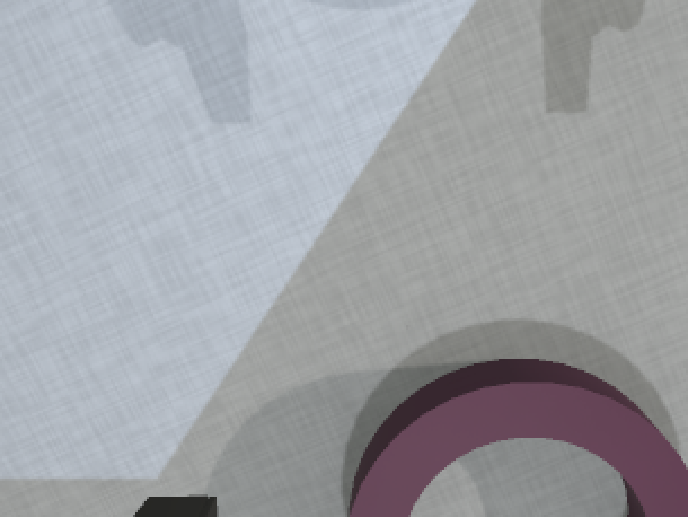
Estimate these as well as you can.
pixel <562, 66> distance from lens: 9 in
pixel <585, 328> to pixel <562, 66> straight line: 3 in
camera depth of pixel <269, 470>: 10 in
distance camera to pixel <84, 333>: 10 in
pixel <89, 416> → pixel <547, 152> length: 7 in
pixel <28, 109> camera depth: 10 in
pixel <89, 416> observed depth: 10 in
